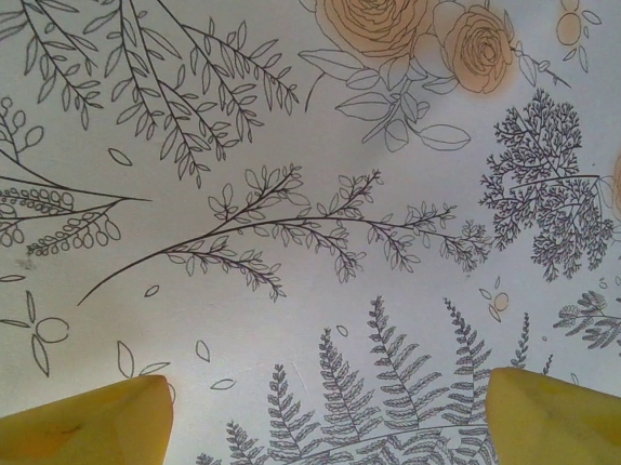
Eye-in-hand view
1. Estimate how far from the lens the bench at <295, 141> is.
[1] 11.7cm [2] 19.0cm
[1] 11.7cm
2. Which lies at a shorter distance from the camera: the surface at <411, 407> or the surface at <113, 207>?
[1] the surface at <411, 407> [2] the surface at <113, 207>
[2] the surface at <113, 207>
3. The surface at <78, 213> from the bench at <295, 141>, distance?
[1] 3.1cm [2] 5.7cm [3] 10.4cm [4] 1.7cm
[2] 5.7cm
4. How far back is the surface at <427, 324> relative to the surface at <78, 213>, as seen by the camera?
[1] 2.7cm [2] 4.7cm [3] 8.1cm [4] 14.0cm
[2] 4.7cm
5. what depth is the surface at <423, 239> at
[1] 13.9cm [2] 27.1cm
[1] 13.9cm
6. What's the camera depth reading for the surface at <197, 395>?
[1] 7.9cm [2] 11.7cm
[2] 11.7cm
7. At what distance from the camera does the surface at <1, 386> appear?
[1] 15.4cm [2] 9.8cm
[2] 9.8cm
